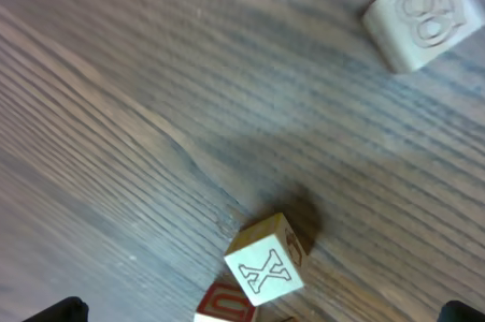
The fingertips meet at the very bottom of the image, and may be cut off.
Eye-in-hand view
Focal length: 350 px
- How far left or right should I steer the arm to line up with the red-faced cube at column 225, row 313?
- Left by 2.4cm
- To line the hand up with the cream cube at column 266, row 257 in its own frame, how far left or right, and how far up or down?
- Left by 0.3cm / down by 2.6cm
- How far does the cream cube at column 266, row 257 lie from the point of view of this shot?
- 16.3cm
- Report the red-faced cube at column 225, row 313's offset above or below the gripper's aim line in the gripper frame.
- Down by 6.4cm
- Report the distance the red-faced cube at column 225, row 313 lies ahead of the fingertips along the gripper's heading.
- 6.7cm
